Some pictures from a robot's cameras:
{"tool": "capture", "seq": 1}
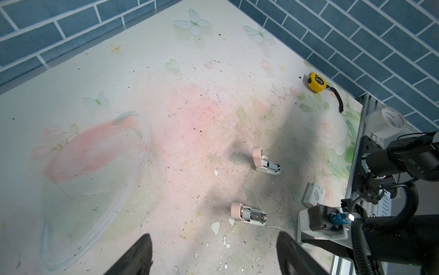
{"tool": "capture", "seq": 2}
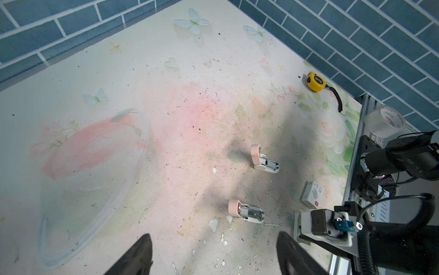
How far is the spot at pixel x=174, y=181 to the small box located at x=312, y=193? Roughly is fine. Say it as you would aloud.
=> three hundred twelve millimetres
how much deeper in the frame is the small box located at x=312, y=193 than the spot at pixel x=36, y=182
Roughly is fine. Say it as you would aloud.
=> one hundred seven millimetres
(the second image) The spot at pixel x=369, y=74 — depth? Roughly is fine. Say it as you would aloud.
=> five hundred fifty-five millimetres
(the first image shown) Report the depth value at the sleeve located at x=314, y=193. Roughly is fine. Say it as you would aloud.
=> three hundred fifty-seven millimetres
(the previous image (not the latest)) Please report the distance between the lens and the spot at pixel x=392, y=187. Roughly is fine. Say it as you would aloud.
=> four hundred thirty-two millimetres
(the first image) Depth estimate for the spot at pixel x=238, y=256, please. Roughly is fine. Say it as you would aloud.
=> two hundred eighty-eight millimetres
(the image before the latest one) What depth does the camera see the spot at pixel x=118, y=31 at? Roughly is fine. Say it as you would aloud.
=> four hundred eight millimetres
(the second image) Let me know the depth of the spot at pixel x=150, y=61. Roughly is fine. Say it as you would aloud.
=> three hundred eighty-seven millimetres
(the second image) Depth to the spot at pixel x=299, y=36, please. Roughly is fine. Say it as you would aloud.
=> five hundred eighty-eight millimetres
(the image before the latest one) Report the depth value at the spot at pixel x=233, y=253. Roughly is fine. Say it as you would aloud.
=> two hundred eighty-seven millimetres
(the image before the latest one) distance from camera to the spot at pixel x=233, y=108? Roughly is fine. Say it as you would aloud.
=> four hundred seven millimetres
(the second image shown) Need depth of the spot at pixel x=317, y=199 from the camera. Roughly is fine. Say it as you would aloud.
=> three hundred fifty-four millimetres
